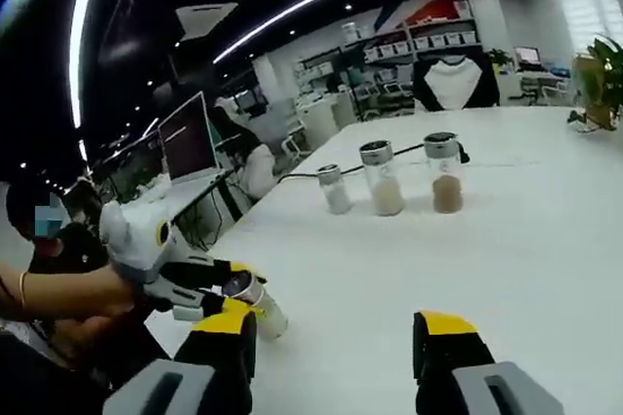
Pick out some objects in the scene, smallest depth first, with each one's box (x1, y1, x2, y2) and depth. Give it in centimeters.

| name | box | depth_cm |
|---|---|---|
| computer monitor | [158, 92, 219, 183] | 62.2 |
| green potted plant | [486, 49, 513, 74] | 194.6 |
| white storage box | [445, 33, 462, 46] | 323.5 |
| white storage box | [414, 36, 430, 50] | 358.8 |
| white storage box | [393, 42, 409, 55] | 384.6 |

